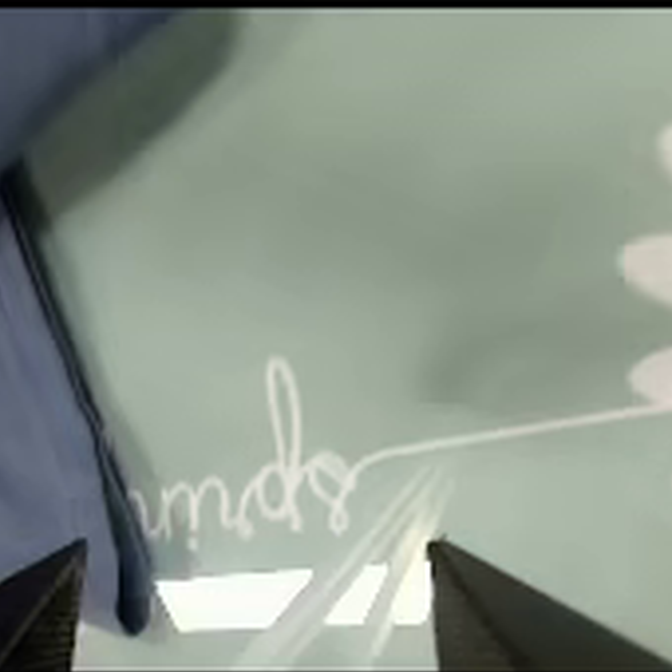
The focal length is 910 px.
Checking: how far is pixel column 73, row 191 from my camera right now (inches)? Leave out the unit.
8.6
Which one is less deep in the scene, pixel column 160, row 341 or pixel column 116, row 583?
pixel column 160, row 341
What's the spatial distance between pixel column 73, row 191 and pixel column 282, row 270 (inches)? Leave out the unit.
2.4
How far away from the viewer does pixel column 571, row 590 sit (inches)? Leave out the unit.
7.8
